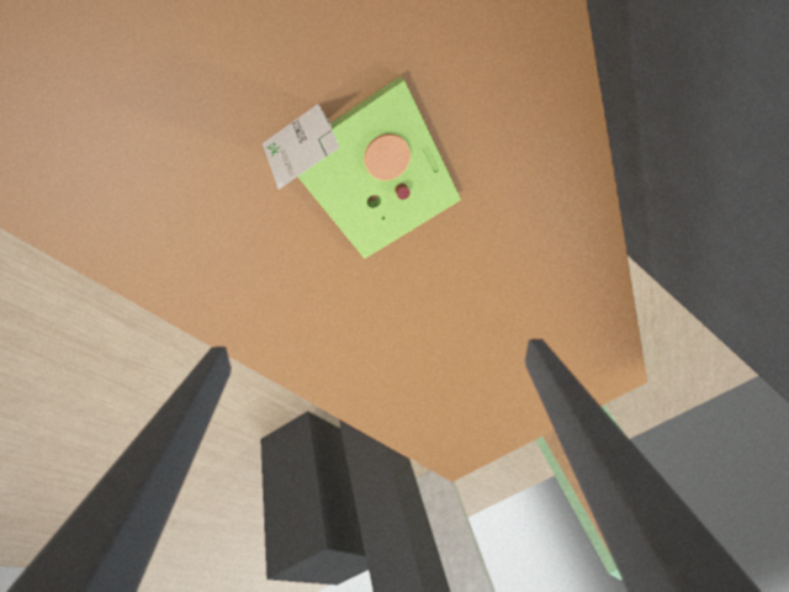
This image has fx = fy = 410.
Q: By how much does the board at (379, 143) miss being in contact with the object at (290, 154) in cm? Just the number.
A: 0.4
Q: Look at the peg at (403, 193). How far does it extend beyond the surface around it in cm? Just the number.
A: 1.1
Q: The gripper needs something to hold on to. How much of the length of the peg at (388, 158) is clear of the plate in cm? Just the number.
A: 0.6
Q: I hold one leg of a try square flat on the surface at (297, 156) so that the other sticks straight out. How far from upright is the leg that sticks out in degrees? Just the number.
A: 76
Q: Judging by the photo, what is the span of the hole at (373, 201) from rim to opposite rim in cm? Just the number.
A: 1.8
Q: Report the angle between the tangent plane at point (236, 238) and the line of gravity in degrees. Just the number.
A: 90
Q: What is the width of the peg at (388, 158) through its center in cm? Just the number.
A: 4.9
